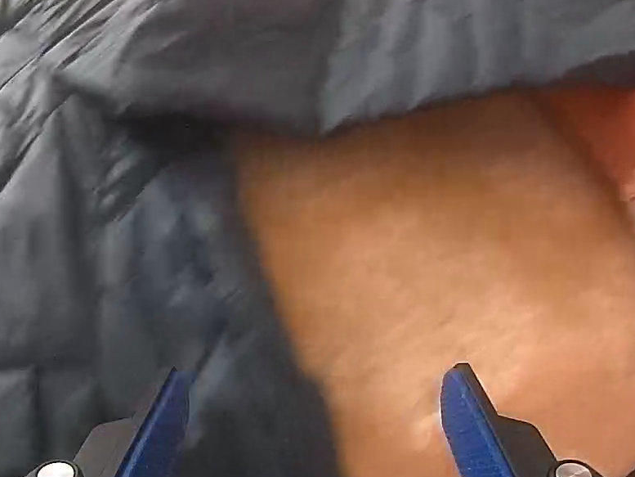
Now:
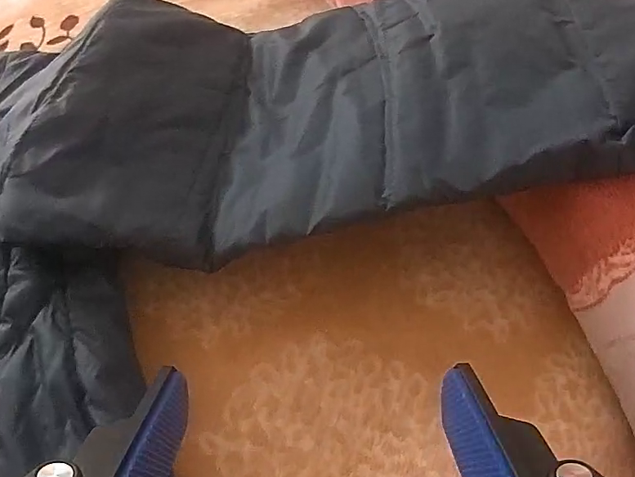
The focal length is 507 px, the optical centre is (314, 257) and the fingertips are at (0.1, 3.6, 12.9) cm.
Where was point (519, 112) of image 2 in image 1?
[582, 29]
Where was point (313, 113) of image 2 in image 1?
[404, 23]
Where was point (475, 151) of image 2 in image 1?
[548, 55]
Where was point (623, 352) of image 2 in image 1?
out of view
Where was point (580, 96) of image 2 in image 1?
[631, 22]
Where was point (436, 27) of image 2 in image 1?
out of view
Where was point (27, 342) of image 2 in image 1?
[134, 210]
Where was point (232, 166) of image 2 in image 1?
[331, 63]
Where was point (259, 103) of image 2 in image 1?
[351, 16]
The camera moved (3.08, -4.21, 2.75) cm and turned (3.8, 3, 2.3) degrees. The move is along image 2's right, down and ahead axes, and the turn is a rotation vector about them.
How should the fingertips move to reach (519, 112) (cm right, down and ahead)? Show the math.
Same point in image 1: (582, 29)
Lens distortion: too large to triangulate
Depth ≈ 18.4 cm
Right of the camera ≈ 8.1 cm
Down from the camera ≈ -5.7 cm
From the fingertips = (right, down, depth) - fingertips = (8.1, -5.7, 18.4) - (0.1, 3.6, 12.9) = (8.0, -9.3, 5.5) cm
If I closed now, would that point be between the fingertips? no
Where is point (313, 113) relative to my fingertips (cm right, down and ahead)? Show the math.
Same point in image 1: (404, 23)
Lens distortion: too large to triangulate
Depth ≈ 22.6 cm
Right of the camera ≈ -0.1 cm
Down from the camera ≈ -6.6 cm
From the fingertips = (right, down, depth) - fingertips = (-0.1, -6.6, 22.6) - (0.1, 3.6, 12.9) = (-0.2, -10.2, 9.7) cm
If I closed now, would that point be between the fingertips? no
